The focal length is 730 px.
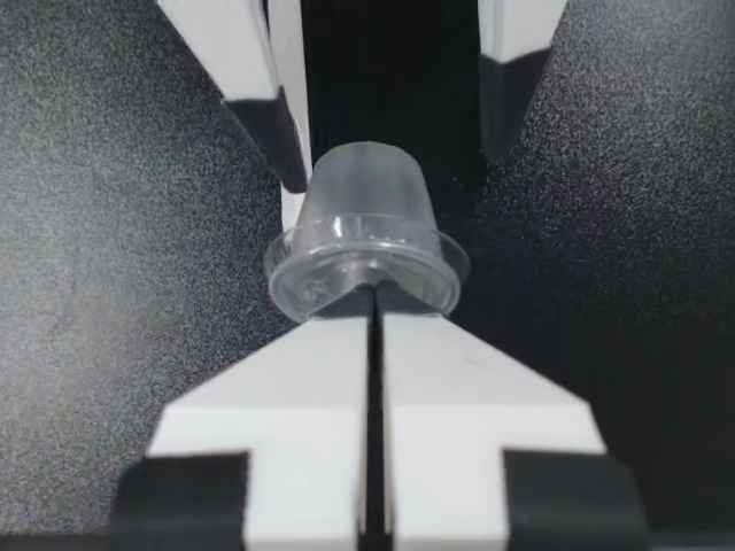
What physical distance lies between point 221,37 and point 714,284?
136 millimetres

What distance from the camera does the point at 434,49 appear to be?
19.7cm

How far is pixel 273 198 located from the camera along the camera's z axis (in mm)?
194

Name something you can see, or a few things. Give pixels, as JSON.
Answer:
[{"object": "lid", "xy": [345, 266]}]

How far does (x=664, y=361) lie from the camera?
184 millimetres

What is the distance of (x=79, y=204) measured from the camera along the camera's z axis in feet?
0.65

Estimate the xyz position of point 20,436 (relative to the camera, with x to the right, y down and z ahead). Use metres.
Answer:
(-0.088, 0.039, 0.187)

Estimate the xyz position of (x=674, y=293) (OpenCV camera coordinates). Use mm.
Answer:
(79, 2, 186)

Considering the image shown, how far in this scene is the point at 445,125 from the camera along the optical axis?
195 millimetres

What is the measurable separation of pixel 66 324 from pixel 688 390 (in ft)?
0.53

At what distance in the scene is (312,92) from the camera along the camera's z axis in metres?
0.20

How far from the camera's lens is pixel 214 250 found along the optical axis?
0.19 metres

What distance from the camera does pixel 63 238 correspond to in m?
0.20

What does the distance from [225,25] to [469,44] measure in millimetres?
93

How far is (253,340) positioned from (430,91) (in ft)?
0.27
